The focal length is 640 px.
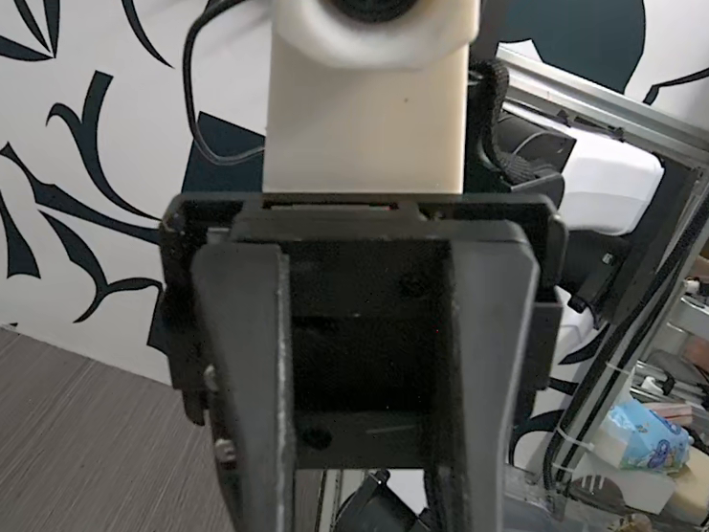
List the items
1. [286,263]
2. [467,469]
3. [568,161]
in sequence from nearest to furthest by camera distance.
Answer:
[467,469], [286,263], [568,161]

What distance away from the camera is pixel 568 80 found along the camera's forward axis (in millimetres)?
675

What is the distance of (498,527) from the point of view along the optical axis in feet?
0.341

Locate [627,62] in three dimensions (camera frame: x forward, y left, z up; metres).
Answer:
(0.680, -0.283, 0.195)

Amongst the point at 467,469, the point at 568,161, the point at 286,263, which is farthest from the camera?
the point at 568,161

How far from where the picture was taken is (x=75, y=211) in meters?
0.769

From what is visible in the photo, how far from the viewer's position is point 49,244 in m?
0.784

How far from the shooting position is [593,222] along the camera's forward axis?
40.1 centimetres

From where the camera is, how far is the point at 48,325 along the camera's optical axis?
82.2cm

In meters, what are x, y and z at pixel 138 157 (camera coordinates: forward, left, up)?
(0.743, 0.248, 0.116)

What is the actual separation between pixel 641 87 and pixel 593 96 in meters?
0.055

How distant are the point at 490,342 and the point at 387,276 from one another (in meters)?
0.031

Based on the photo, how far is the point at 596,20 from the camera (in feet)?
2.196

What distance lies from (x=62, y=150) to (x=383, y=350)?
0.694 metres

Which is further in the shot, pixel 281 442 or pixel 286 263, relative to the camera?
pixel 286 263

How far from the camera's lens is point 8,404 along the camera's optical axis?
2.114ft

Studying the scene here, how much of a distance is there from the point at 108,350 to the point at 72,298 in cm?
7.8

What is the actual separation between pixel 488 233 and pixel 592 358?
68.9 centimetres

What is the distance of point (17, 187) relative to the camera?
76.3 centimetres

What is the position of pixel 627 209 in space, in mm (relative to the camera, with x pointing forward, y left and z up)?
(424, -178, 34)

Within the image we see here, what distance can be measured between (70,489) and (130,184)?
332 mm

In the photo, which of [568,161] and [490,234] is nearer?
[490,234]
